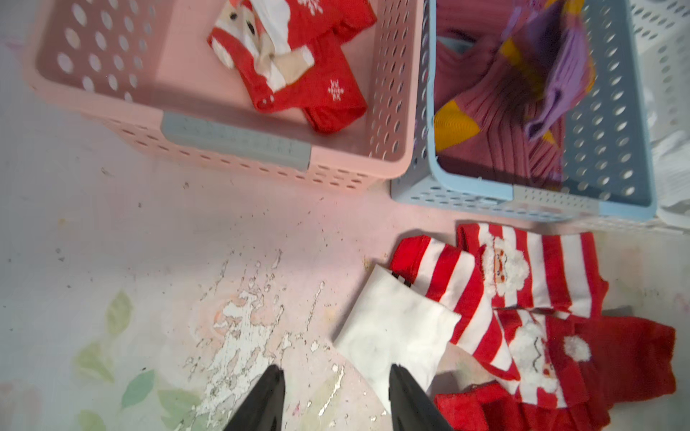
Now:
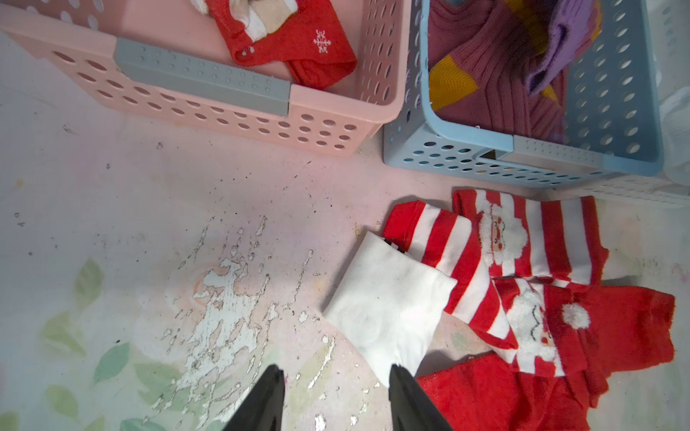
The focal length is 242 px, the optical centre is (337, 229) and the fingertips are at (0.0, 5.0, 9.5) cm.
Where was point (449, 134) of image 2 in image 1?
[453, 186]
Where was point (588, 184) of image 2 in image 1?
[587, 219]
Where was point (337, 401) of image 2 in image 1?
[346, 428]
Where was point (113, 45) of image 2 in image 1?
[160, 118]
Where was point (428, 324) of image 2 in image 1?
[433, 356]
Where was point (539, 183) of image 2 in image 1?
[540, 218]
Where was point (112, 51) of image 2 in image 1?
[159, 123]
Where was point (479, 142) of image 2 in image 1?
[481, 192]
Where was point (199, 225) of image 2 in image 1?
[220, 259]
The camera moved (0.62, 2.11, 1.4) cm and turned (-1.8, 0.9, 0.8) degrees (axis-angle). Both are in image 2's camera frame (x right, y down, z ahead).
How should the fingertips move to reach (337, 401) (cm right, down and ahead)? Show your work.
Same point in image 1: (346, 428)
Lens distortion: small, but non-square pixels can throw off triangulation
Depth by eye ~ 19.4 cm
Right of the camera ~ 0.0 cm
Down from the camera ~ 12.9 cm
Offset = (right, down, depth) - fingertips = (0.0, 12.9, 19.4) - (0.0, 5.0, 9.5) = (0.0, 7.9, 9.9) cm
Between the fingers? no
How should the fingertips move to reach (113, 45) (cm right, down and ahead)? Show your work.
Same point in image 1: (160, 118)
Lens distortion: small
With the camera's turn undone = (160, 118) rotated by (1.8, -0.9, -0.8) degrees = (150, 110)
Parallax in y = 110 - 45 = 65 px
Pixels from centre = 110 - 229 = -119 px
Depth = (focal length * move down - pixels from centre * move ahead) / parallax = (242 * 2.11 - (-119) * 1.4) / 65 = (510.62 - (-166.6)) / 65 = 677.22 / 65 = 10.4 cm
Right of the camera ~ -9.6 cm
Down from the camera ~ -7.5 cm
Offset = (right, down, depth) - fingertips = (-9.6, -7.5, 10.4) - (0.0, 5.0, 9.5) = (-9.6, -12.5, 0.9) cm
Between the fingers? no
